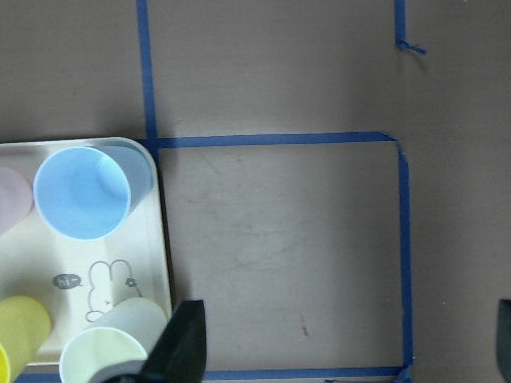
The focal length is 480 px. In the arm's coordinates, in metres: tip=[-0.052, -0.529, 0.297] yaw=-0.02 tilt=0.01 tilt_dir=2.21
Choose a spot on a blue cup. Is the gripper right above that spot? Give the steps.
Blue cup: at (86, 192)
Spot straight below the gripper: (334, 168)
Error right in the picture ≈ -0.230 m
Error up in the picture ≈ -0.017 m
Picture right, in the arm's axes = (cos(yaw), sin(yaw)) = (cos(-0.02), sin(-0.02)) = (1.000, -0.020)
Picture up, in the arm's axes = (-sin(yaw), cos(yaw)) = (0.020, 1.000)
Move = error right · picture right + error up · picture up = -0.230 · (1.000, -0.020) + (-0.017) · (0.020, 1.000) = (-0.230, -0.012) m
New position = tip + move = (-0.052, -0.529) + (-0.230, -0.012) = (-0.282, -0.541) m
Distance to move = √((-0.230)² + (-0.012)²) = 0.230 m
Lined up (within 0.02 m)? 0.230 ≥ 0.02, so no
